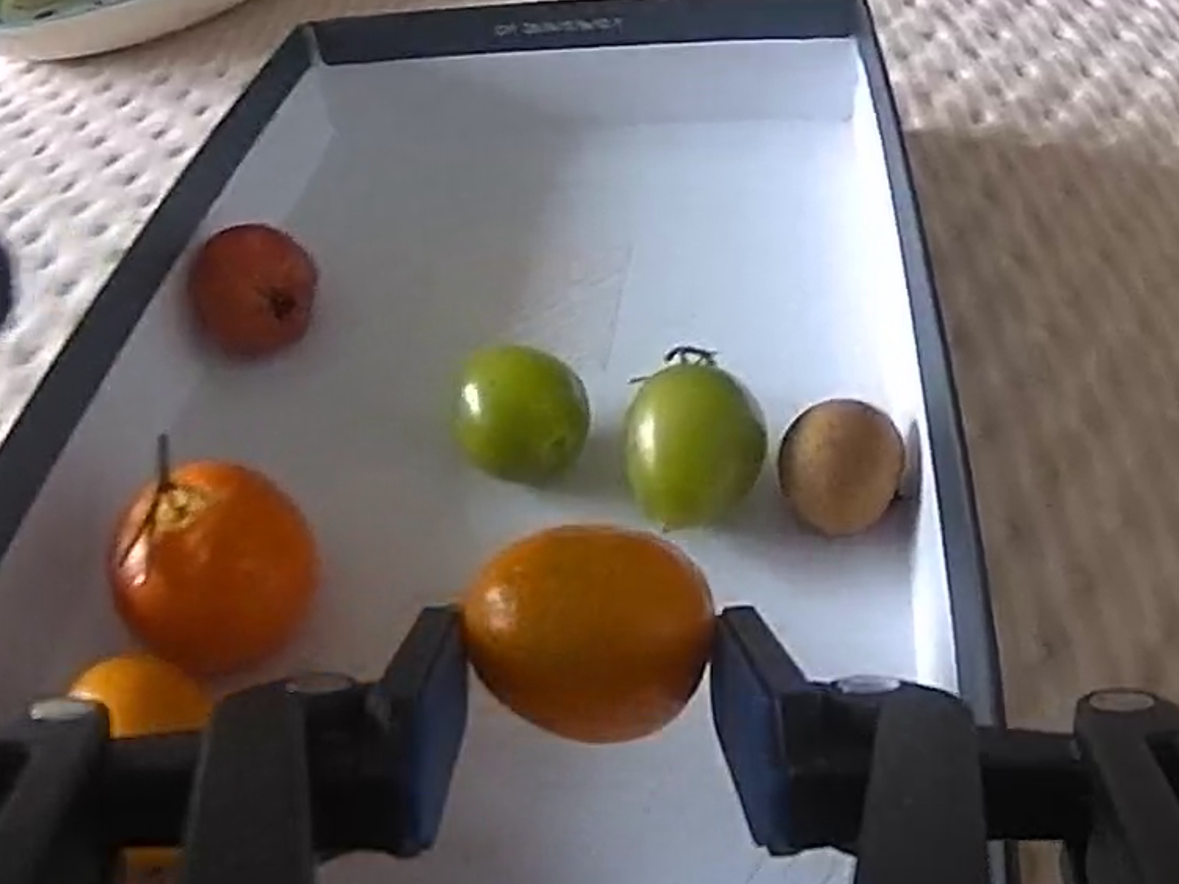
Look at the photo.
> If a pointer landed on the kiwi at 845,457 when it was meant for the red fruit at 251,281, which direction would correct it, right or left?
left
> From which side of the photo should a sideways-moving cover start so that the red fruit at 251,281 stays visible longer than the kiwi, left or right?
right
> Tearing strips off a print of this image starting at its top, which of the orange at 583,620 or the red fruit at 251,281 is torn away first?
the red fruit
> If the arm drove the camera straight at either of the orange at 583,620 or the kiwi at the same speed, which would leave more time to stop before impact?
the kiwi
